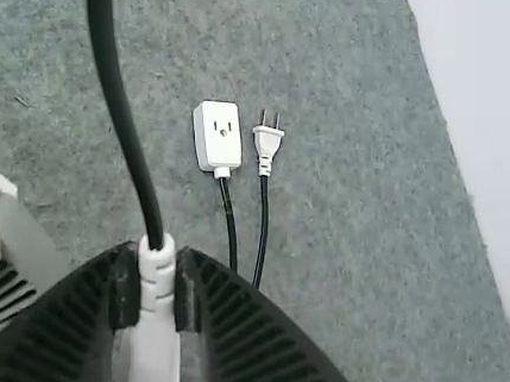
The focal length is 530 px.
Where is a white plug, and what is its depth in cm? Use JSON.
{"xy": [216, 118], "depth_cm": 39.3}
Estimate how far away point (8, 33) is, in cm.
35.9
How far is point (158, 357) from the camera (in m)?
0.131
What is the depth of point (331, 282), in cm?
42.7
